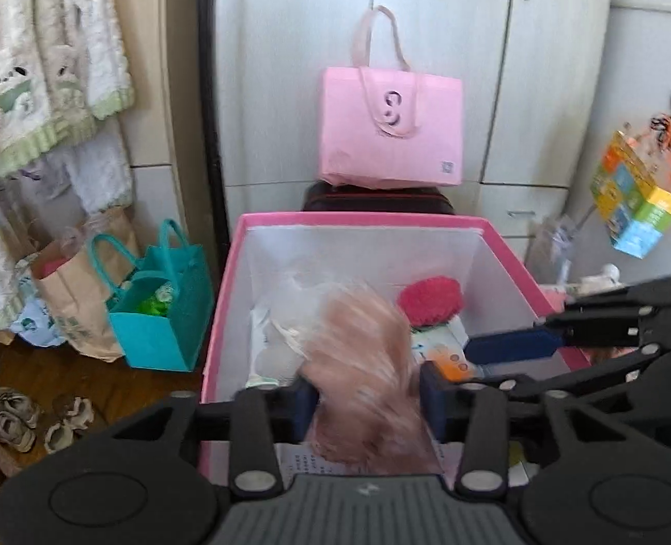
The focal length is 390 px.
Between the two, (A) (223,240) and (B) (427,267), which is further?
(A) (223,240)

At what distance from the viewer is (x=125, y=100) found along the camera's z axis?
0.756 metres

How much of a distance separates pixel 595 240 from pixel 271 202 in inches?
37.16

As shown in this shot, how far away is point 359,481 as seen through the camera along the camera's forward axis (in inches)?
2.34

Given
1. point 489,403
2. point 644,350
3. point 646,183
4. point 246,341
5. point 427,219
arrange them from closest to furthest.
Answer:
point 489,403 < point 644,350 < point 246,341 < point 427,219 < point 646,183

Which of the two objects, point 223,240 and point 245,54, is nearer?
point 245,54

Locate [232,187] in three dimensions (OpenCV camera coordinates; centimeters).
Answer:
(-26.7, -22.0, 95.8)

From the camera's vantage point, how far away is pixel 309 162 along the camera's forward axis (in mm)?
944

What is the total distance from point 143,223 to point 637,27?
5.180 ft

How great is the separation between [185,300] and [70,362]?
1.975 feet

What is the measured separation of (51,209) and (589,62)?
67.71 inches

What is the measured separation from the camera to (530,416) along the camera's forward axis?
0.279ft

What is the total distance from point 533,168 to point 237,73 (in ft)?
2.827

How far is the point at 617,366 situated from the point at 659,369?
0.059ft

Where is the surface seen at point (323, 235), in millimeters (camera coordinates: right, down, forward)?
(-9, -29, 304)

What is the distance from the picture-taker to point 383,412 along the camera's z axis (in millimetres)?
109

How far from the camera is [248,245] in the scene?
0.294m

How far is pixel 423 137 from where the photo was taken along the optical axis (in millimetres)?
798

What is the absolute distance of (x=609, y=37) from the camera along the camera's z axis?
2.519 feet

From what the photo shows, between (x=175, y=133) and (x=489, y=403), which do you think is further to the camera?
(x=175, y=133)

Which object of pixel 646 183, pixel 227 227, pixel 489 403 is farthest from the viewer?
pixel 227 227

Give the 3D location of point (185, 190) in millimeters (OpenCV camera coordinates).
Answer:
(-456, -246, 1088)

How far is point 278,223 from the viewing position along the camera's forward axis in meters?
0.297
